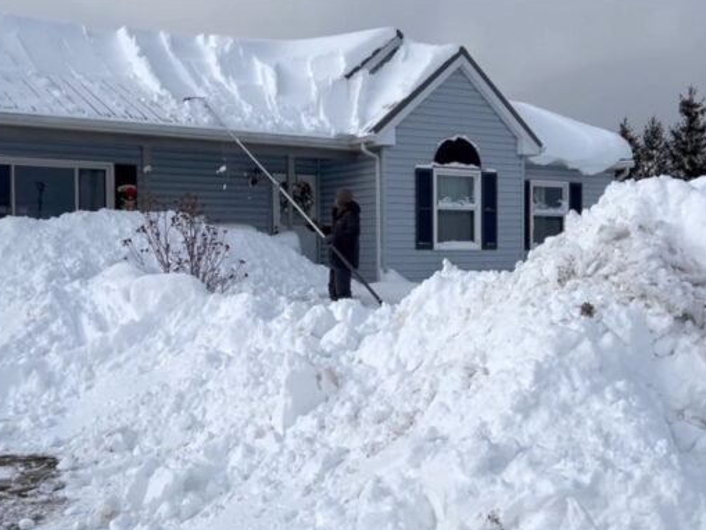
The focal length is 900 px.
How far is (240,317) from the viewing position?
7.73 meters

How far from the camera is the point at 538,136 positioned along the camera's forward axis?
18.9m

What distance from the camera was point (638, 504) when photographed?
3.94 meters

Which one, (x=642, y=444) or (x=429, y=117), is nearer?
(x=642, y=444)

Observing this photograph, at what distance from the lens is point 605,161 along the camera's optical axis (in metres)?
19.5

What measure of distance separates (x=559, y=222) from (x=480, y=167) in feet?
11.3

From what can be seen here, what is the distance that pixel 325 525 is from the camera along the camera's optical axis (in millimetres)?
4396

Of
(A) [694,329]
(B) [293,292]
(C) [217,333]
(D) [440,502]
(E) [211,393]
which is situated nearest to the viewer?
(D) [440,502]

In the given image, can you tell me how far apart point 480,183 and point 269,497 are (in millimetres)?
12594

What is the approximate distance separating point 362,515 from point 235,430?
5.95 feet

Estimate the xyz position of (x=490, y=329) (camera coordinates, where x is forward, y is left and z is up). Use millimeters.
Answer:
(5613, -858, -403)

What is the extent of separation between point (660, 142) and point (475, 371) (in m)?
39.9

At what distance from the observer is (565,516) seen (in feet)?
12.7

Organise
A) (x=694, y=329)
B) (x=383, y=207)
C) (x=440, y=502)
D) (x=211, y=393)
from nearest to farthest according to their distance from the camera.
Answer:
(x=440, y=502), (x=694, y=329), (x=211, y=393), (x=383, y=207)

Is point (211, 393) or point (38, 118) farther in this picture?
point (38, 118)

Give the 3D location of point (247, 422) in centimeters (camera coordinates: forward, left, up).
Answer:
(595, 69, -103)

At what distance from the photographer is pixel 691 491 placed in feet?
13.1

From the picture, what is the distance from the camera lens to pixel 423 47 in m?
17.8

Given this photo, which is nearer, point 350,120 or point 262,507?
point 262,507

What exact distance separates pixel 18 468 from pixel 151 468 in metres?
1.25

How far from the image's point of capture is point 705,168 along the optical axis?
38.5 meters

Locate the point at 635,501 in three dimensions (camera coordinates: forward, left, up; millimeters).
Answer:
(3956, -1251, -1045)

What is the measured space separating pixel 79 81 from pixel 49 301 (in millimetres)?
6615
